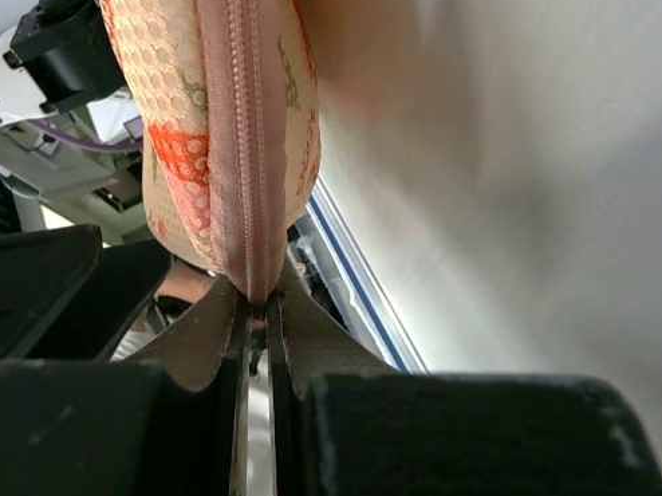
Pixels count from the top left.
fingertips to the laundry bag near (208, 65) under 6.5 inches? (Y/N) Y
